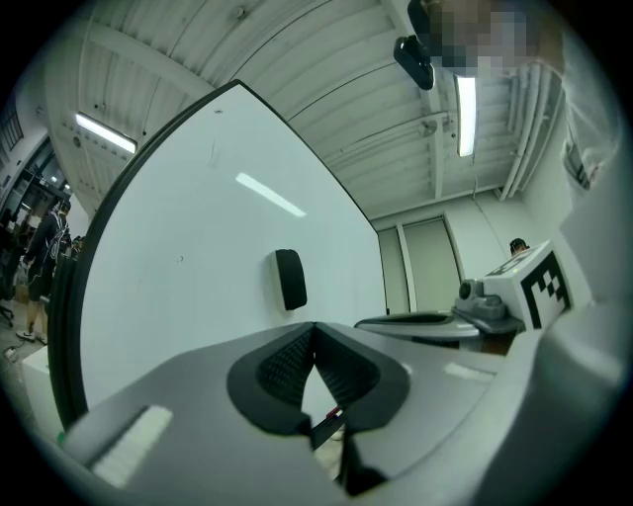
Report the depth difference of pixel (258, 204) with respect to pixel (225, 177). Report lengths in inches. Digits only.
1.9
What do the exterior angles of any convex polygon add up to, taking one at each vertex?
They add up to 360 degrees.
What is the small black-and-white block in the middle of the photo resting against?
A whiteboard
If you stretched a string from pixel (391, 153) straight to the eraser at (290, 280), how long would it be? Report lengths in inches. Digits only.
75.3
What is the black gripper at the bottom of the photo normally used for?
It is used for grasping and holding objects.
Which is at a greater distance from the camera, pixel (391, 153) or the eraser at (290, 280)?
pixel (391, 153)
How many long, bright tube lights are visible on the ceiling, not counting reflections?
Two
